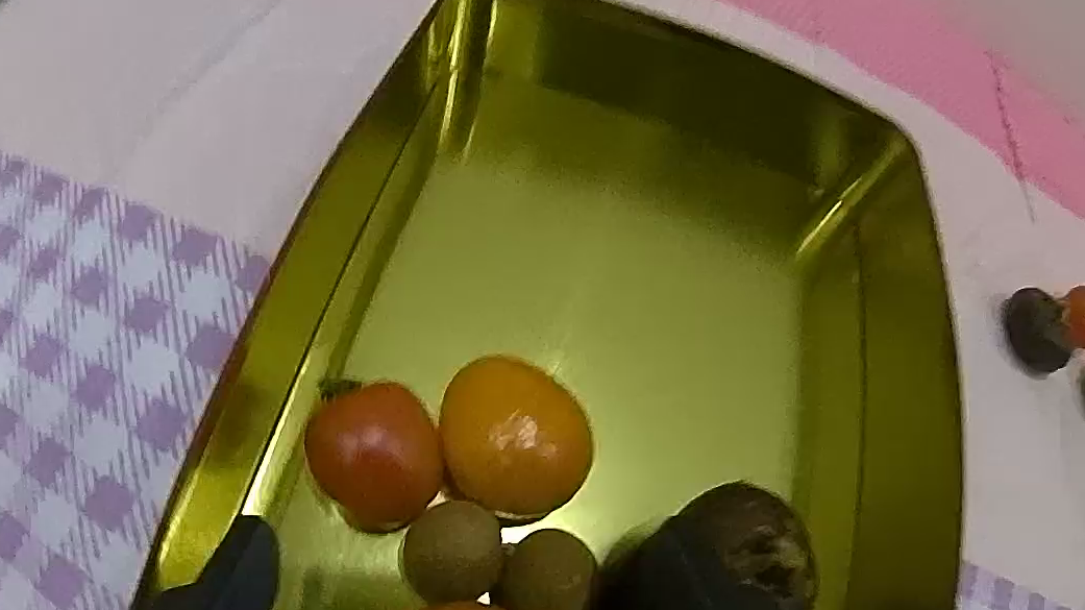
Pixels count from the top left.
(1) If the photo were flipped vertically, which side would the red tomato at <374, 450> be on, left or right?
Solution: Left
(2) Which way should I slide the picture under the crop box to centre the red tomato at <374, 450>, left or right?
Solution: Right
